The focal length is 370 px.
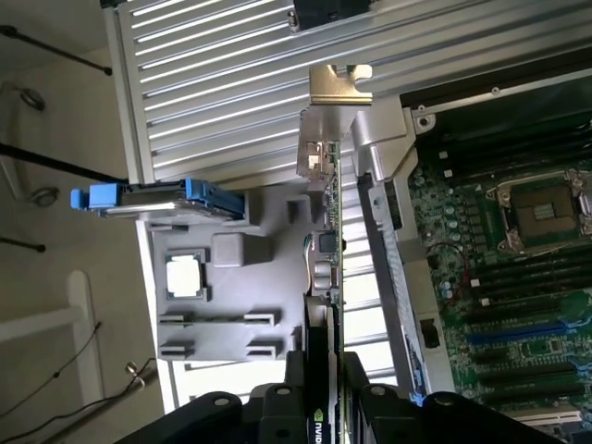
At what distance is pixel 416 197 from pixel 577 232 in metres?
0.161

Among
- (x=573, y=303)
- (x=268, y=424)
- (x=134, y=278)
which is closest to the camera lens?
(x=268, y=424)

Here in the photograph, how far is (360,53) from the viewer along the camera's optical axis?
1.430 feet

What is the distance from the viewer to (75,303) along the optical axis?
1.435 meters

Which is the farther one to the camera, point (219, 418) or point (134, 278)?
point (134, 278)

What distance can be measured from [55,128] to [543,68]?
1.753 meters

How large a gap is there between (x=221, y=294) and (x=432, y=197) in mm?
270

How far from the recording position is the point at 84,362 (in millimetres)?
1405

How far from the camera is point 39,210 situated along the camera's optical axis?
1.515 meters

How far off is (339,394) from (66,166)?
846mm

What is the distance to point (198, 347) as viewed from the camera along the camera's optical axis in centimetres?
44.0

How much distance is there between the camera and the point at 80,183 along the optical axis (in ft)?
4.861

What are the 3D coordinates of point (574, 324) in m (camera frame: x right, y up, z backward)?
(0.272, -0.095, -0.350)

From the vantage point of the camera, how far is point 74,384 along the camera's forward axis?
1.411m

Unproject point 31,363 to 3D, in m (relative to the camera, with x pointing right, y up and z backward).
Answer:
(-1.071, -0.556, -1.463)

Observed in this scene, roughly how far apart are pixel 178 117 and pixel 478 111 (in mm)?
363

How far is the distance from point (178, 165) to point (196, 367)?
26.1 centimetres

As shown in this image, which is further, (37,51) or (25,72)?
(25,72)

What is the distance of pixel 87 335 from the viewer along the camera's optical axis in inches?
55.47

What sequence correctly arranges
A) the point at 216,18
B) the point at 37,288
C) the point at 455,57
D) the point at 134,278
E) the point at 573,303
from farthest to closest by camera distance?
1. the point at 37,288
2. the point at 134,278
3. the point at 216,18
4. the point at 455,57
5. the point at 573,303

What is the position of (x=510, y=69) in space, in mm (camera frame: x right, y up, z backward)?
(147, 107, -246)

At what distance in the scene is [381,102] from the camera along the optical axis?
0.852 ft

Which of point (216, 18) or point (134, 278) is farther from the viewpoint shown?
point (134, 278)
